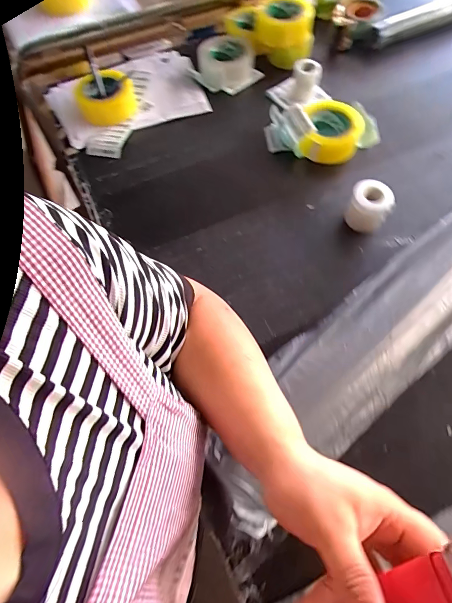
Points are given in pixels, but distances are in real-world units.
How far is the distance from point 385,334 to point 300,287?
173 millimetres

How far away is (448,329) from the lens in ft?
1.69

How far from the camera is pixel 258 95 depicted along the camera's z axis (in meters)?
0.81

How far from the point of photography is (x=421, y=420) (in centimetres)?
54.8

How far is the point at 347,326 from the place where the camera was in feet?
1.68

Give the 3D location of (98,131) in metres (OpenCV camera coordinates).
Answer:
(-0.279, -0.371, 0.803)

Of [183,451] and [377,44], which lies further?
[377,44]

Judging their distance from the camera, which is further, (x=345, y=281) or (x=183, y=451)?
(x=345, y=281)

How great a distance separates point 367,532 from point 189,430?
0.510ft

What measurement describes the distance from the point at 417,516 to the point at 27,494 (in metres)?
0.25

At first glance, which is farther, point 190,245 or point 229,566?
point 190,245

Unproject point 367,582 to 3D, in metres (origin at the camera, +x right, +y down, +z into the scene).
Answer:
(0.086, 0.171, 0.224)

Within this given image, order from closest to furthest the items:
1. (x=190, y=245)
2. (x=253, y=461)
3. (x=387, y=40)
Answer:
1. (x=253, y=461)
2. (x=190, y=245)
3. (x=387, y=40)

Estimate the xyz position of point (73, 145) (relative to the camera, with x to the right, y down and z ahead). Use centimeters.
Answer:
(-32.7, -33.3, 78.7)

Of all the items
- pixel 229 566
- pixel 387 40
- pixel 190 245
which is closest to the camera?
pixel 229 566

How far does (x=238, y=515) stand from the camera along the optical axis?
412mm

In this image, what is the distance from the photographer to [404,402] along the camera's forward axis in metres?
0.56

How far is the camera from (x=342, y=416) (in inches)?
17.88

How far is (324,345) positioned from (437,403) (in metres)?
0.20

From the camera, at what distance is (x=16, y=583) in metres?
0.19

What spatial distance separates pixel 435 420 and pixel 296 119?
578mm

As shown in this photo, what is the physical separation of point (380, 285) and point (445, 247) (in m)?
0.12

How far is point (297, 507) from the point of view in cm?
25.9
